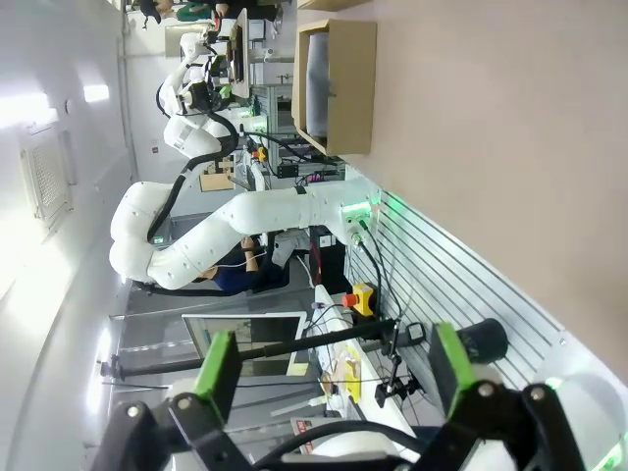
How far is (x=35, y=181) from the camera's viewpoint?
2.001 m

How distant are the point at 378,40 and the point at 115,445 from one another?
0.627m

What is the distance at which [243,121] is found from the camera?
101.54 inches

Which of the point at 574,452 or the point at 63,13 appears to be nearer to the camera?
the point at 574,452

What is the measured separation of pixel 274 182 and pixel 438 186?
2230mm

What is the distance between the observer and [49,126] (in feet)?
7.270

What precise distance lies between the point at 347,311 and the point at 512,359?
1.956ft

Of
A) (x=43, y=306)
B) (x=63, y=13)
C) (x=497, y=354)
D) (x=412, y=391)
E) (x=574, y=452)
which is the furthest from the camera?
(x=63, y=13)

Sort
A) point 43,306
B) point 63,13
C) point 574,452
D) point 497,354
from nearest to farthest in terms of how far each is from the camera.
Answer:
point 574,452 → point 497,354 → point 43,306 → point 63,13

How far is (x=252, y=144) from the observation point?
2.694 m

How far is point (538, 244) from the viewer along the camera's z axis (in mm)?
304

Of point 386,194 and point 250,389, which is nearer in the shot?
point 386,194

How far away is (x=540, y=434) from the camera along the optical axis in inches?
2.89

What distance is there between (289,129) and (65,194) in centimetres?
197.2

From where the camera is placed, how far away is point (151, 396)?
2600 millimetres

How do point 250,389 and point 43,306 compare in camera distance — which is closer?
point 43,306

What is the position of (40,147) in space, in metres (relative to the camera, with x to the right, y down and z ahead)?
(-2.096, -0.726, 2.075)

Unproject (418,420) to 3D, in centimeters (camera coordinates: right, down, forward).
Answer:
(25.9, 44.3, 78.2)

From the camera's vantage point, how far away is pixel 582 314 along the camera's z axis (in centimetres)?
25.5

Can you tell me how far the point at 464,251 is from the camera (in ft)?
2.015

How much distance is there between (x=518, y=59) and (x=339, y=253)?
2182 millimetres

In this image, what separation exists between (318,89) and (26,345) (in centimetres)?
220.9

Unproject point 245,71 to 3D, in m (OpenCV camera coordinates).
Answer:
(-0.435, -1.086, 2.045)
